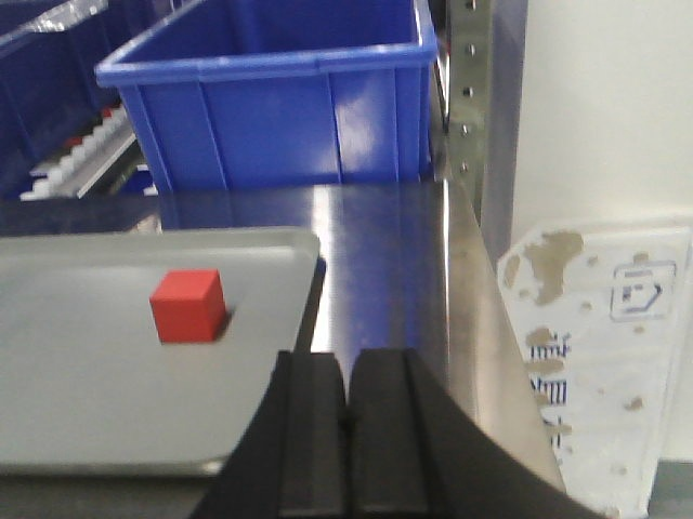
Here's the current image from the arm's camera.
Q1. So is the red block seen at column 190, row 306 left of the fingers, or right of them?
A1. Left, I think.

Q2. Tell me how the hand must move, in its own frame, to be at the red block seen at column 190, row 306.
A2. The gripper should go 9.7 centimetres to the left, 9.0 centimetres down and 20.1 centimetres forward.

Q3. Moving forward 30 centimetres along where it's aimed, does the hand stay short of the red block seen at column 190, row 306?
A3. nope

